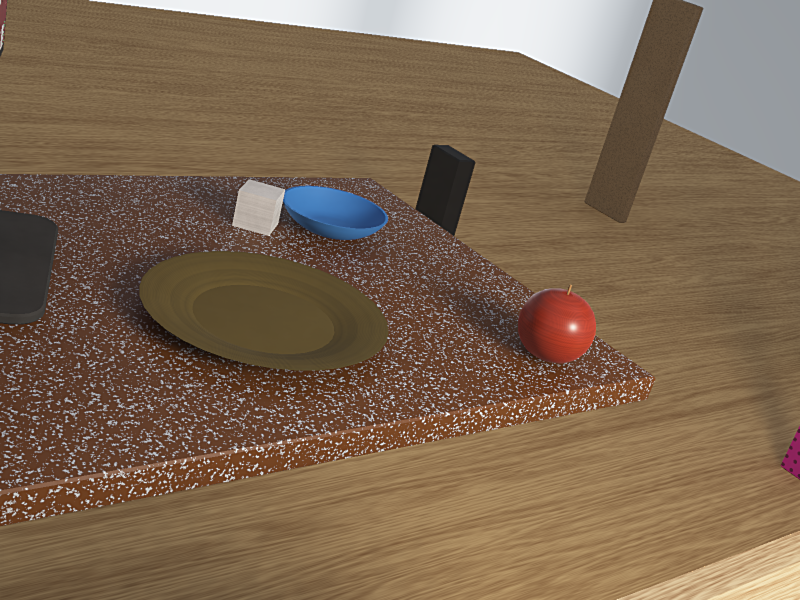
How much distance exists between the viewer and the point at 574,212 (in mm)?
3975

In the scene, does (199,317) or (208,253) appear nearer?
(199,317)

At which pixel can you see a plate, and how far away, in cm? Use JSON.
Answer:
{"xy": [263, 310], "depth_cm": 96.9}

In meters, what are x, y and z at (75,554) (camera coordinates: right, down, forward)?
(-0.518, 0.406, 1.609)

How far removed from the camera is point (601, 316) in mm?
3064

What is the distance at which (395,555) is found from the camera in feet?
5.915

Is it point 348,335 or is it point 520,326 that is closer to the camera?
point 348,335

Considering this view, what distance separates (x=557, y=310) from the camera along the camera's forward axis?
3.255 feet

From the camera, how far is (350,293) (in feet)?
3.365

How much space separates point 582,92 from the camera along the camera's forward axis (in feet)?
20.888

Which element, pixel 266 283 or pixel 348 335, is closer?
pixel 348 335

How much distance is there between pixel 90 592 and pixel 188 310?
806mm

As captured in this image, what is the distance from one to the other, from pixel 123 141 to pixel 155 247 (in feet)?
8.279

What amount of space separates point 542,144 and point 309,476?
10.572ft

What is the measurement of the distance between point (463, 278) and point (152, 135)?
262.1 centimetres

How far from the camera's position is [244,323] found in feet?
3.070

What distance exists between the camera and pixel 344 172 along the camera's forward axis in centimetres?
371.5

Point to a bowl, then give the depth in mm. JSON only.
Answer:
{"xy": [333, 212], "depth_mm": 1251}

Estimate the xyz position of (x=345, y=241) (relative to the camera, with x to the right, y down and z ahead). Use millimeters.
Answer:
(-64, -69, 1193)
